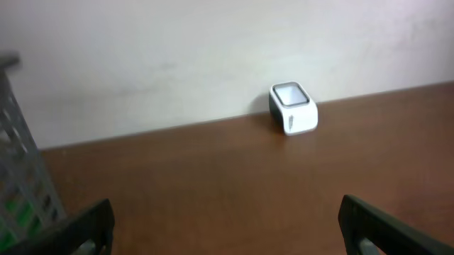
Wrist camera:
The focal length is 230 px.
the scanner physical width = 119 millimetres
estimated depth of the scanner = 546 millimetres
